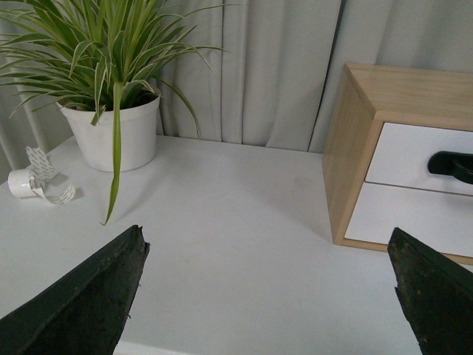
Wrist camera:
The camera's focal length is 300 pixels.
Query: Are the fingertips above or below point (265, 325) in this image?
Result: Above.
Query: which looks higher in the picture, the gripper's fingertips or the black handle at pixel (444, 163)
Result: The black handle at pixel (444, 163).
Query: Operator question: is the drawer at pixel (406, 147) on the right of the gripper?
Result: Yep.
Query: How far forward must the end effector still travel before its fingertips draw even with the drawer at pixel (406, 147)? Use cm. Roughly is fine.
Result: About 23 centimeters.
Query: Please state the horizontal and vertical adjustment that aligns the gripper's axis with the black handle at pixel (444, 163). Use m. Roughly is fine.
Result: Right: 0.23 meters; down: 0.08 meters.
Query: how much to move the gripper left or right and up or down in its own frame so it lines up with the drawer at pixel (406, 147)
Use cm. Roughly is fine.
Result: Right: 19 centimeters; down: 7 centimeters.
